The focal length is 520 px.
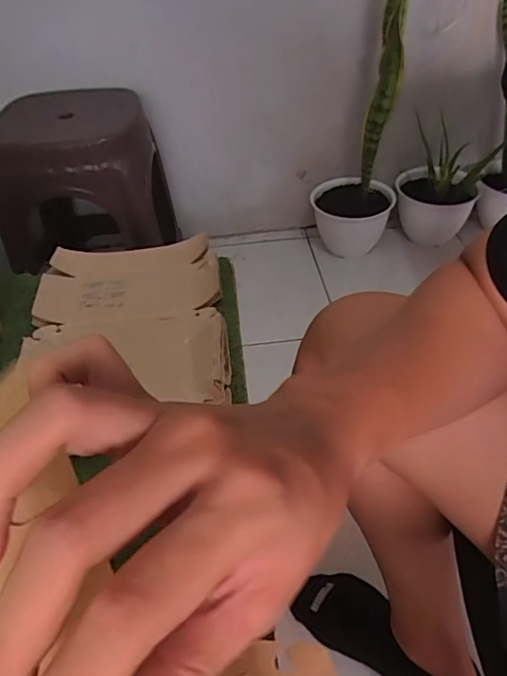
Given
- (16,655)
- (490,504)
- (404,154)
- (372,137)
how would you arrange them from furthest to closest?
(404,154) → (372,137) → (490,504) → (16,655)

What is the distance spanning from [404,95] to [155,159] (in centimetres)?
55.9

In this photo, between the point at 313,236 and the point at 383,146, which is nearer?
the point at 383,146

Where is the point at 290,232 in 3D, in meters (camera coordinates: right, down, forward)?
(0.109, -0.309, 1.516)

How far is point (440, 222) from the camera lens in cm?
134.9

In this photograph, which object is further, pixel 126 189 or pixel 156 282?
pixel 126 189

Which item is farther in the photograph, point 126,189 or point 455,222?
point 455,222

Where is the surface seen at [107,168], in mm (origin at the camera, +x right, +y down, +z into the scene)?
(-276, -321, 984)

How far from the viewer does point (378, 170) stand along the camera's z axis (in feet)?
4.35

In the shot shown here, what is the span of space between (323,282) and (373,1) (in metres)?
0.66

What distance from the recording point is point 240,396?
516mm

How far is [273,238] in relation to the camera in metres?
1.49

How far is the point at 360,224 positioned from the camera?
128.8 cm

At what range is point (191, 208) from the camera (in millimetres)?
1348

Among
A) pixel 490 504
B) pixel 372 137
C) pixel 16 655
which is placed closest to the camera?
pixel 16 655

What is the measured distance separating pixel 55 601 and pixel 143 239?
121.1 cm

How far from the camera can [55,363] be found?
0.606 feet

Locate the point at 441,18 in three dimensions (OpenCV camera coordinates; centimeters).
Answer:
(39.7, -67.4, 109.6)

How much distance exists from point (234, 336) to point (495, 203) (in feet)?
3.33

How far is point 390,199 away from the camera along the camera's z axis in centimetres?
132.4

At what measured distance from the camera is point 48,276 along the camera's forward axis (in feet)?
2.12

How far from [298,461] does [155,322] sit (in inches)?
16.94

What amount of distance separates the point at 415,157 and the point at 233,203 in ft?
1.64
